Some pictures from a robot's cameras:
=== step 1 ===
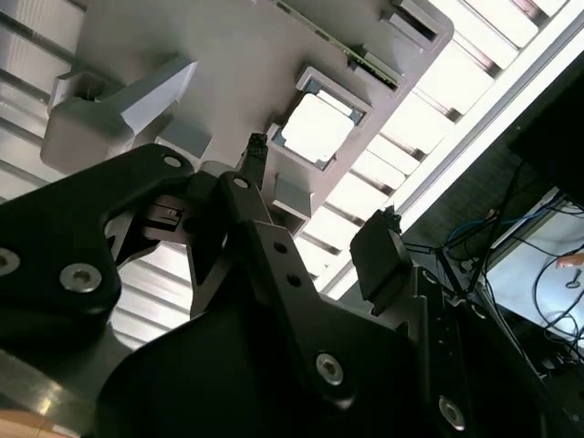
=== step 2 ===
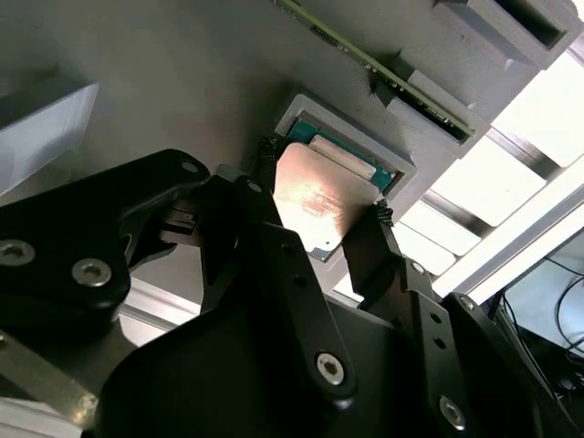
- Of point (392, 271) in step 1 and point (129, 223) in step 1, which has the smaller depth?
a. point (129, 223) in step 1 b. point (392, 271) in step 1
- a
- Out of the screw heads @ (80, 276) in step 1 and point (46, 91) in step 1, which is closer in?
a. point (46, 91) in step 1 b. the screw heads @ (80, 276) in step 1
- b
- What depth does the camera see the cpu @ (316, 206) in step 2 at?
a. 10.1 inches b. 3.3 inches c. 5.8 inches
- c
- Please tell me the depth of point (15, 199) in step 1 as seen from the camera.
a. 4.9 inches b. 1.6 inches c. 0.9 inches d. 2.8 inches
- d
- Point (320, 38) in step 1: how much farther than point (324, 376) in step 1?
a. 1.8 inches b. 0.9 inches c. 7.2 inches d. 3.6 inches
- c
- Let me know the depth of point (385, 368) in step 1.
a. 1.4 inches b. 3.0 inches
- b
